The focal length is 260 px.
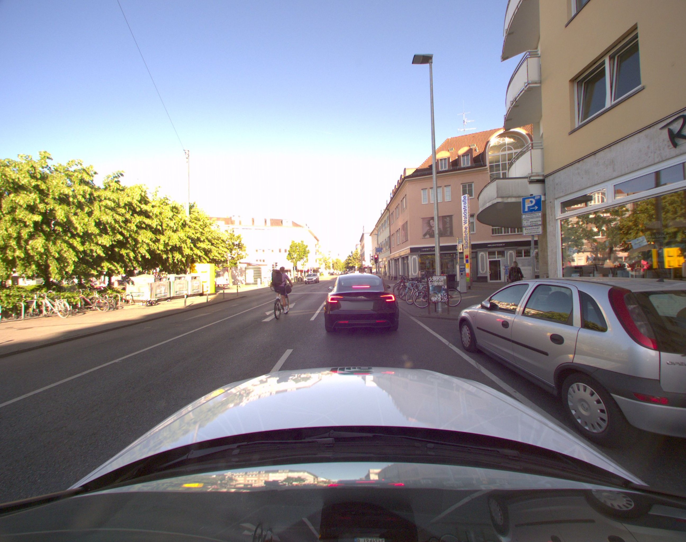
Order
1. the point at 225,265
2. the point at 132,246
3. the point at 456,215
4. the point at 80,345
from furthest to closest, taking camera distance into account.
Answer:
the point at 225,265, the point at 456,215, the point at 132,246, the point at 80,345

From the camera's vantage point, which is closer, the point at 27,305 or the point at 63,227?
the point at 27,305

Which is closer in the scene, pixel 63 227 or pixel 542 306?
pixel 542 306

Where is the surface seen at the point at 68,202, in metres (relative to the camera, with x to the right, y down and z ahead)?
(-12.63, -3.00, 11.62)

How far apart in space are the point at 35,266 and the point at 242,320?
8.91 m

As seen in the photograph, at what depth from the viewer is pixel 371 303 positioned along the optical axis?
5833 millimetres

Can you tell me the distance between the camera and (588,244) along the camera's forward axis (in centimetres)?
822

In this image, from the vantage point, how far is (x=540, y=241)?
425 inches

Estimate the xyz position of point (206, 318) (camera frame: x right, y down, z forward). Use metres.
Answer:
(-5.27, 1.79, 9.56)

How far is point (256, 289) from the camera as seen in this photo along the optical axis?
27.2 metres

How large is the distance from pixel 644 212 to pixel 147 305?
2403cm

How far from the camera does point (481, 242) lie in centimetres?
2488

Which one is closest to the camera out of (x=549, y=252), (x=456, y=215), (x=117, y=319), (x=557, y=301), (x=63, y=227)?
(x=557, y=301)

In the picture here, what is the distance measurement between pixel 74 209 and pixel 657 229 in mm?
22848

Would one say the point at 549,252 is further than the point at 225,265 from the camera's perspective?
No

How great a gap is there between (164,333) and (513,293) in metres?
8.35

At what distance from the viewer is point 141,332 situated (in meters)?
7.56

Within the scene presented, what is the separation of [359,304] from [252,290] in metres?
22.2

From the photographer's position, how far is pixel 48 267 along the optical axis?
35.0 feet

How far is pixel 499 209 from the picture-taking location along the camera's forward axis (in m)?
10.1

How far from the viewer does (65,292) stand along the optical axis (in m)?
11.7

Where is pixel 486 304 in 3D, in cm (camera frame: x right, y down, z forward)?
(218, 54, 402)

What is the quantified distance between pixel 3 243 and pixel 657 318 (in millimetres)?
16273
